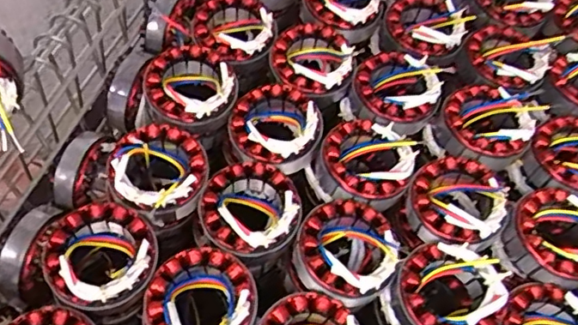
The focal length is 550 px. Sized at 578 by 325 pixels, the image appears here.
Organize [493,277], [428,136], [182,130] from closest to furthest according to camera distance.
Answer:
[493,277] < [182,130] < [428,136]

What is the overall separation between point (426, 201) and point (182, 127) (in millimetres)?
230

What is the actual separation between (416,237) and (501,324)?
100 millimetres

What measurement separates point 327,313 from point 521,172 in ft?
0.827

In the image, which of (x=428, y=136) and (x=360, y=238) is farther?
(x=428, y=136)

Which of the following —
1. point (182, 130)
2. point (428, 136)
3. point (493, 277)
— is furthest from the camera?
point (428, 136)

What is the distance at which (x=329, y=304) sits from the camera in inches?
17.37

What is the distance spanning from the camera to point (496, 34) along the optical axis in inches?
23.48

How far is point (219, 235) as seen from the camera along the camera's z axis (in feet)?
1.500

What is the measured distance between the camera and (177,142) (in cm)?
49.7

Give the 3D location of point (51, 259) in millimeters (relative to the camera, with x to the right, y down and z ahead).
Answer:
(-183, 75, 420)

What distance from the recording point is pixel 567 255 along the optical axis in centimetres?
47.4

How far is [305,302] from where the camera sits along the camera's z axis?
1.443 ft

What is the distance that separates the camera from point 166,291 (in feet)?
1.421

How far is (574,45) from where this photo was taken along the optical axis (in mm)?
582

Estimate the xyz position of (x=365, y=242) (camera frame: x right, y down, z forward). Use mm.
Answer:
(68, 71, 498)

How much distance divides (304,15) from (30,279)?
1.224 feet

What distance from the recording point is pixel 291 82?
21.09 inches

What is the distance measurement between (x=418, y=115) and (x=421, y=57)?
0.062 meters

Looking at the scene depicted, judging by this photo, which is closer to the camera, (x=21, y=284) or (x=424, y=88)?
(x=21, y=284)

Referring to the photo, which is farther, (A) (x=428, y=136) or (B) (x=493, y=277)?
(A) (x=428, y=136)

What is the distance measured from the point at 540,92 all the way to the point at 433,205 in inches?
6.10

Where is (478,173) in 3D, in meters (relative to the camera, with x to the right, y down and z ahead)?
(0.175, 0.010, 0.519)
